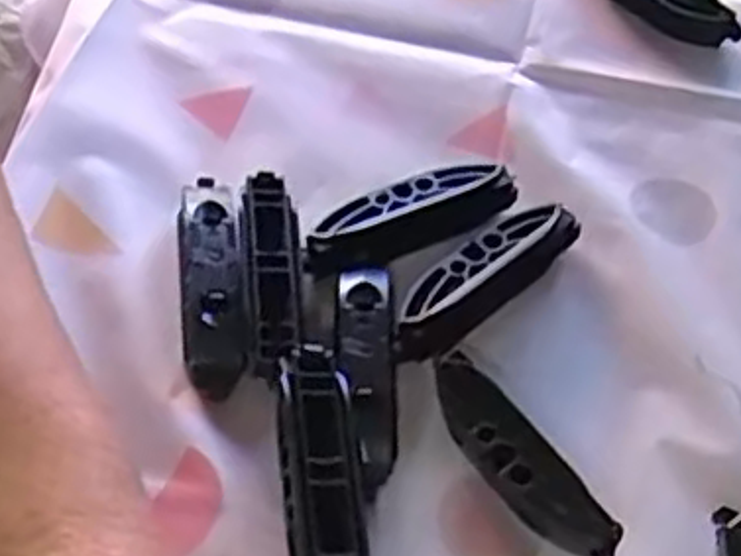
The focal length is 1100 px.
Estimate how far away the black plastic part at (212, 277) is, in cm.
35.4
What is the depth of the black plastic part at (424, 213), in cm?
37.6
